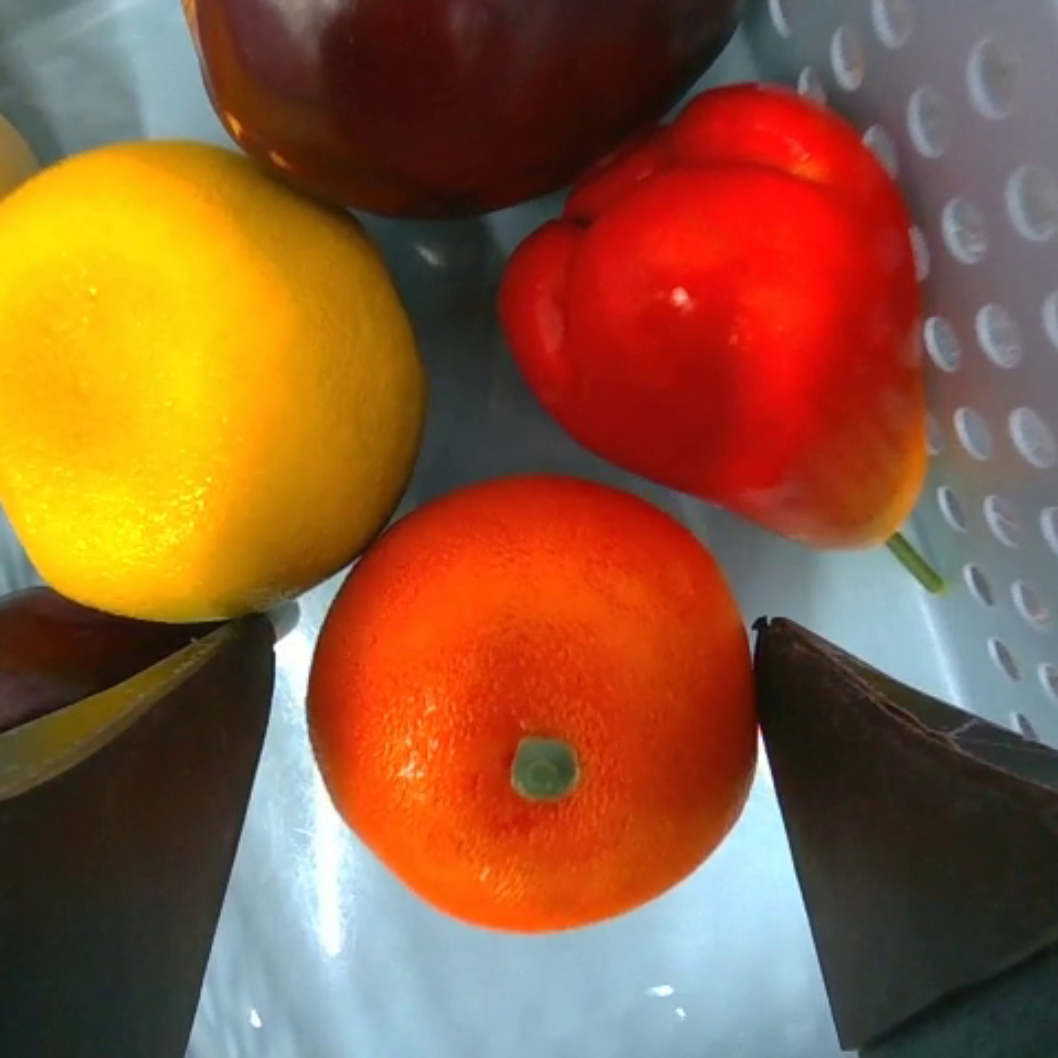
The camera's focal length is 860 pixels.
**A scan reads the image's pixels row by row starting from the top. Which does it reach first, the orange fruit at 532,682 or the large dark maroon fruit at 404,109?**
the large dark maroon fruit

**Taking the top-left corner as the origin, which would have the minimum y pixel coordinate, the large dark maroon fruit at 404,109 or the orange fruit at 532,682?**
the large dark maroon fruit

